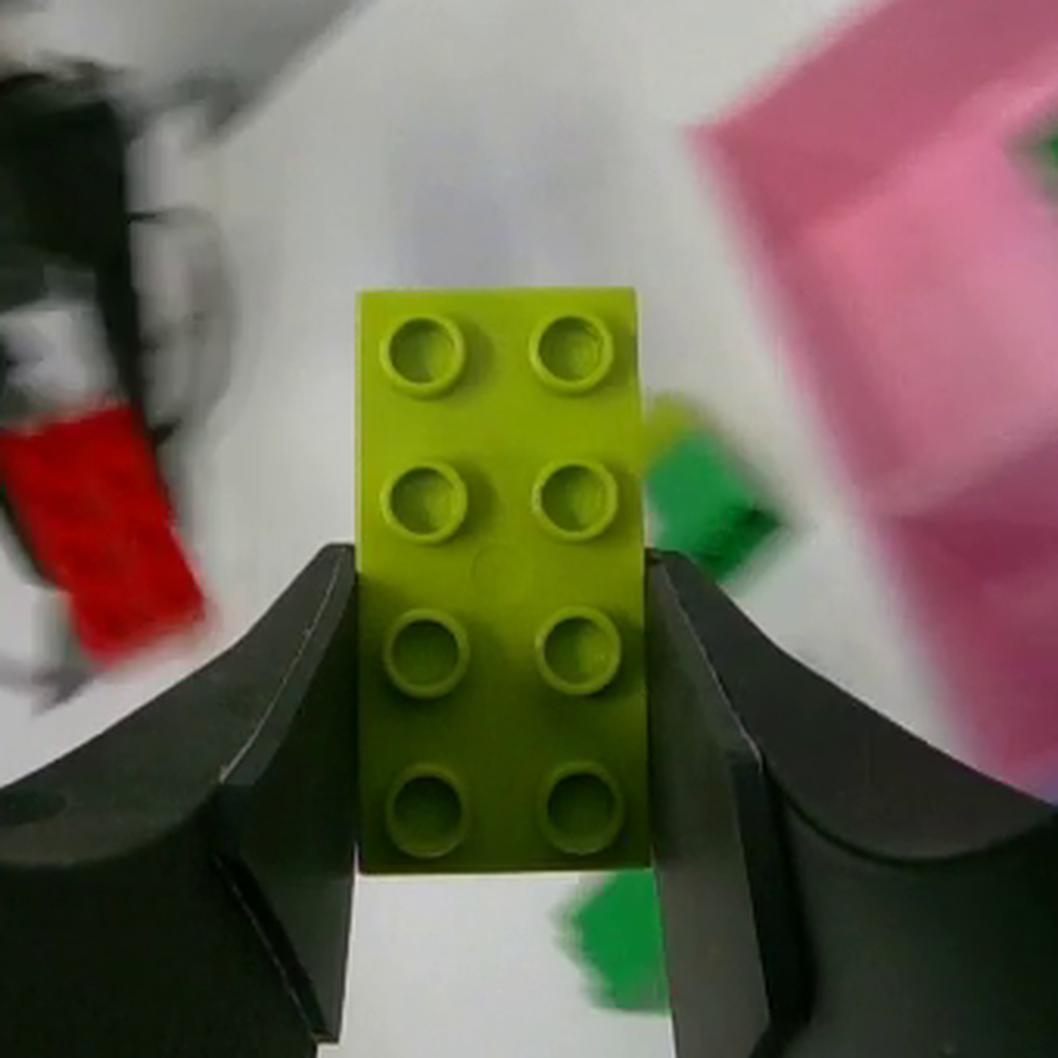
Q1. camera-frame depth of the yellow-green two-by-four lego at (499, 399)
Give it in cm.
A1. ~13.3 cm.

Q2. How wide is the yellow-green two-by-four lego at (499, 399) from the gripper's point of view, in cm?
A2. ~3.0 cm.

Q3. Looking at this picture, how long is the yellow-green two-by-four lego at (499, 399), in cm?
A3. ~6.1 cm.

